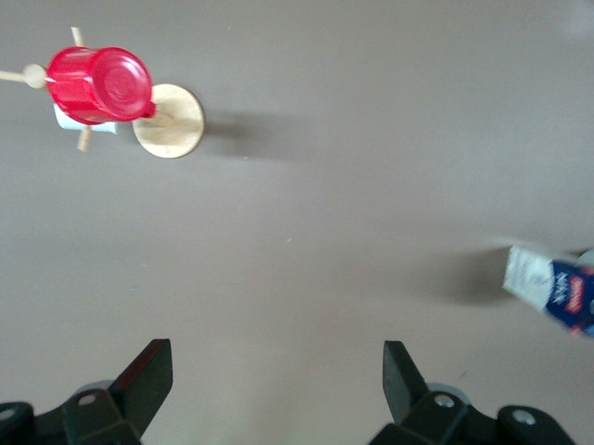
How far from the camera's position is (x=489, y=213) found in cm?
60.2

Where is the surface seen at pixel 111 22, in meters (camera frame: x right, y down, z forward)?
(-0.324, -0.352, 0.614)

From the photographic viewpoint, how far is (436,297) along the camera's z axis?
630 millimetres

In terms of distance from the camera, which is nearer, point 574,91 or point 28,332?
point 574,91

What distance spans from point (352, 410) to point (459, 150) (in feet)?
1.665

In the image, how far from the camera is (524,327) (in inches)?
24.55

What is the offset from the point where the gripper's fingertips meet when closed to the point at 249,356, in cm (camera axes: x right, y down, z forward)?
(-8.5, 18.4, 51.4)

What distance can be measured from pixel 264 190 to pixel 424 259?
30.2cm

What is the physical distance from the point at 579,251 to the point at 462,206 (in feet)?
0.686

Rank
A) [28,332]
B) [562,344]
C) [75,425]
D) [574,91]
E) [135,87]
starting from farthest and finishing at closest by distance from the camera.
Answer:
[28,332] → [562,344] → [574,91] → [135,87] → [75,425]

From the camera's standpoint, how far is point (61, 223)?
2.216 feet

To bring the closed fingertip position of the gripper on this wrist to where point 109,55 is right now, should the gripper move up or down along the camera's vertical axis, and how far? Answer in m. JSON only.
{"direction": "up", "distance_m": 0.219}

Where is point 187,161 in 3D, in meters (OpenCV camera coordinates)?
(-0.199, -0.115, 0.637)

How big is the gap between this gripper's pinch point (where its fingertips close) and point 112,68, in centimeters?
31.2

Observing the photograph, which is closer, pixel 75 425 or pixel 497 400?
pixel 75 425

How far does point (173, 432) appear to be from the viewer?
2.351 ft

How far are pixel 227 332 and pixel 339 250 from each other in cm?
26.1

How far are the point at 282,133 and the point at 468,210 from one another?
0.341m

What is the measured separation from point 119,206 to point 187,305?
0.223 meters

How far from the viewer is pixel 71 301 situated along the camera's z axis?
0.697m

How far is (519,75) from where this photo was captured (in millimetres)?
569

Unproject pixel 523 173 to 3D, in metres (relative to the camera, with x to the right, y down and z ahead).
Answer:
(0.370, -0.087, 0.589)

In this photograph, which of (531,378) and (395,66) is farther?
(531,378)

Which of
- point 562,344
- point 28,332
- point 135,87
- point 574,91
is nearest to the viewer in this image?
point 135,87

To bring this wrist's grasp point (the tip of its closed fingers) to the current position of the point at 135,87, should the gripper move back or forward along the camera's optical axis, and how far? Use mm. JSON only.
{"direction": "forward", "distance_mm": 184}

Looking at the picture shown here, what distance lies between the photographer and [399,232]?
2.034 feet

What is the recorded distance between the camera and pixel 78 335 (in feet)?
2.314
